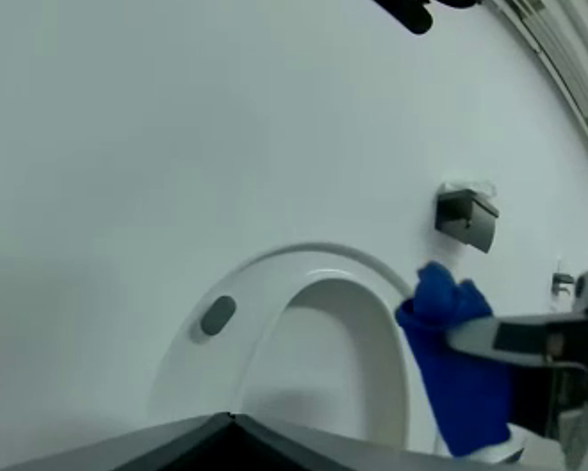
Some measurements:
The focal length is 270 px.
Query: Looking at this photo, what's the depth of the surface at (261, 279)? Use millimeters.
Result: 253 millimetres
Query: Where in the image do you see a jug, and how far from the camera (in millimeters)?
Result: Not in this picture
